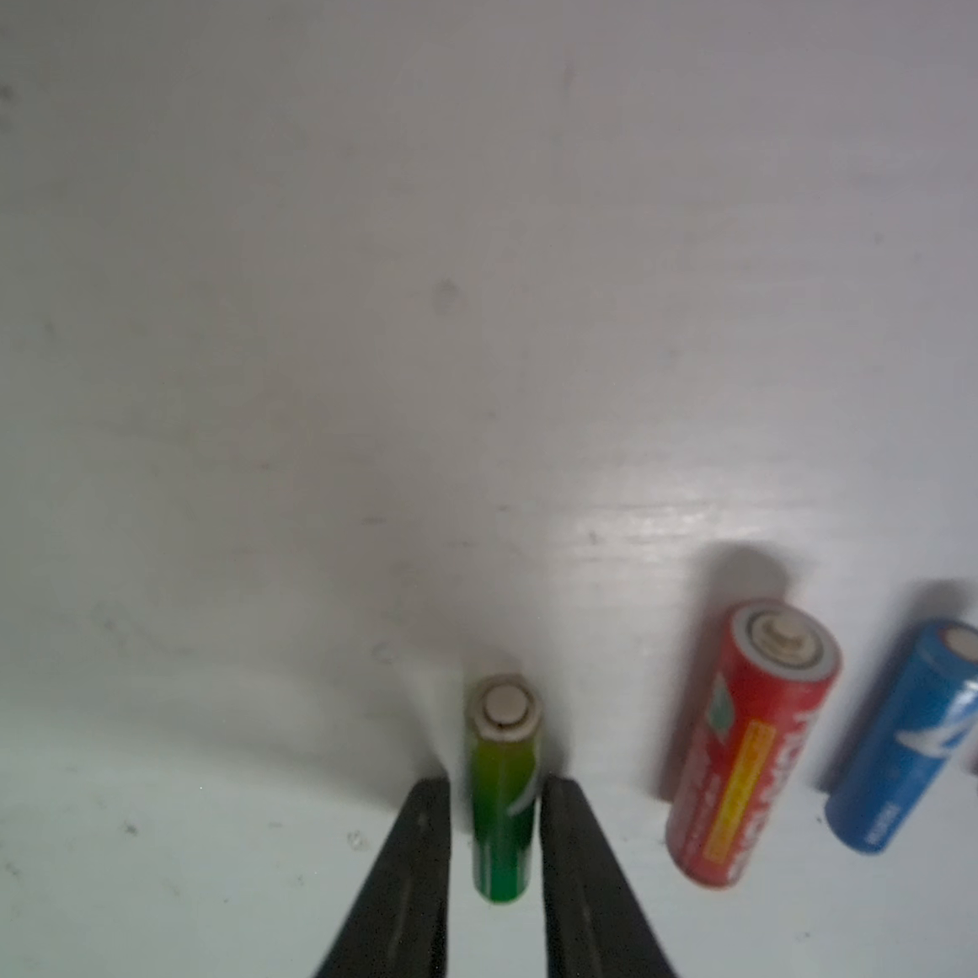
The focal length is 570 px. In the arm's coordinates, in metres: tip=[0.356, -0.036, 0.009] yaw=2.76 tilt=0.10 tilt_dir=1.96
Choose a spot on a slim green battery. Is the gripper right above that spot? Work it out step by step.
Slim green battery: pixel (502, 811)
Going straight down, the gripper lands at: (503, 808)
Offset right in the image ≈ -0.001 m
Offset up in the image ≈ 0.009 m
Image right, in the arm's axes = (cos(yaw), sin(yaw)) = (cos(2.76), sin(2.76)) = (-0.928, 0.372)
Image up, in the arm's axes = (-sin(yaw), cos(yaw)) = (-0.372, -0.928)
Move = offset right · image right + offset up · image up = -0.001 · (-0.928, 0.372) + 0.009 · (-0.372, -0.928) = (-0.002, -0.009) m
New position = tip + move = (0.356, -0.036) + (-0.002, -0.009) = (0.354, -0.045) m
Length of the move = √((-0.002)² + (-0.009)²) = 0.009 m
Lined up (within 0.02 m)? 0.009 < 0.02, so yes
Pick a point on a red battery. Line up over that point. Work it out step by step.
Red battery: pixel (750, 740)
Going straight down, the gripper lands at: (503, 808)
Offset right in the image ≈ 0.032 m
Offset up in the image ≈ 0.028 m
Image right, in the arm's axes = (cos(yaw), sin(yaw)) = (cos(2.76), sin(2.76)) = (-0.928, 0.372)
Image up, in the arm's axes = (-sin(yaw), cos(yaw)) = (-0.372, -0.928)
Move = offset right · image right + offset up · image up = 0.032 · (-0.928, 0.372) + 0.028 · (-0.372, -0.928) = (-0.040, -0.014) m
New position = tip + move = (0.356, -0.036) + (-0.040, -0.014) = (0.316, -0.050) m
Length of the move = √((-0.040)² + (-0.014)²) = 0.042 m
Lined up before the move (within 0.02 m)? 0.042 ≥ 0.02, so no
